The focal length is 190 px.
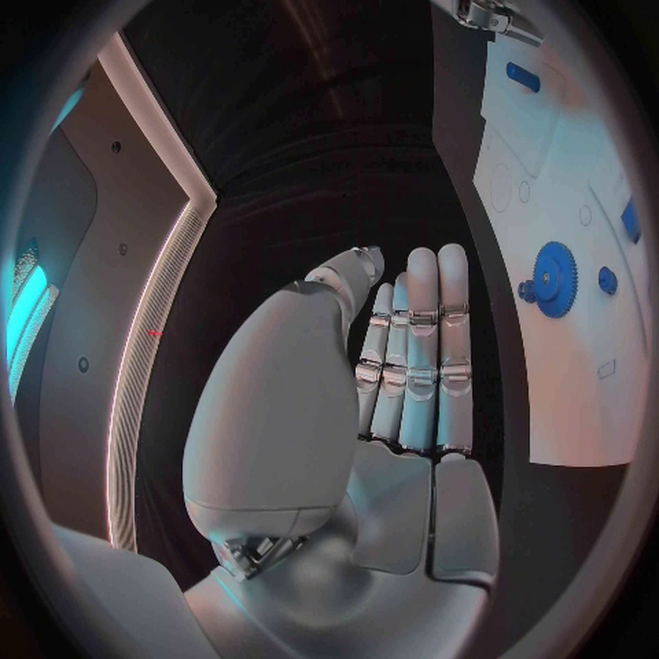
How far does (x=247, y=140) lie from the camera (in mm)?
976

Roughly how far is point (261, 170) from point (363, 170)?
786 millimetres

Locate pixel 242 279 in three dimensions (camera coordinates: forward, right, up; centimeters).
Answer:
(88.3, -46.2, 21.4)

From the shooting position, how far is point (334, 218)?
0.83 meters

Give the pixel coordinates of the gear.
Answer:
[553, 279]

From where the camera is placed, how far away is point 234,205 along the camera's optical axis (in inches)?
46.01

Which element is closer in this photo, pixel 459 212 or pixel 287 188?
pixel 459 212

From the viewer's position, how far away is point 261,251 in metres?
0.90

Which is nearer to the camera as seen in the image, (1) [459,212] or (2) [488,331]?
(2) [488,331]

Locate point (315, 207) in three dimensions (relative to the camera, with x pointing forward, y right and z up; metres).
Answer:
(0.887, -0.087, 0.513)

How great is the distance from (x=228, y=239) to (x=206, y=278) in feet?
0.80

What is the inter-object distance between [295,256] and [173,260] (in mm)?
994

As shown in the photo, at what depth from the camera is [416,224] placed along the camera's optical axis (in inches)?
27.19

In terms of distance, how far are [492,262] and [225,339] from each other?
0.97 m

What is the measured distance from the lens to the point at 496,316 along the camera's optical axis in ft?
0.82

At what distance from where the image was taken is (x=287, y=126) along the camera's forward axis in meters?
0.90

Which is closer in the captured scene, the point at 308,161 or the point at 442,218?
the point at 442,218

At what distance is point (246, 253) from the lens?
939mm
